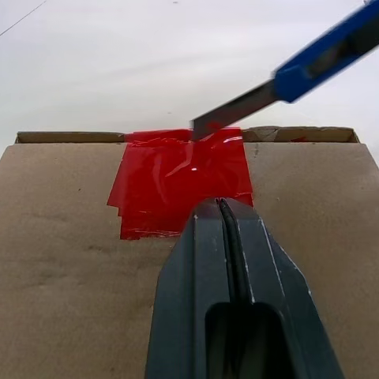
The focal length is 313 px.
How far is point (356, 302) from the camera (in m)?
0.086
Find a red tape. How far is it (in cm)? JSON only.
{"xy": [181, 185], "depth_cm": 11.0}
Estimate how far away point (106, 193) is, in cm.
10.9
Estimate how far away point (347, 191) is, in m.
0.110
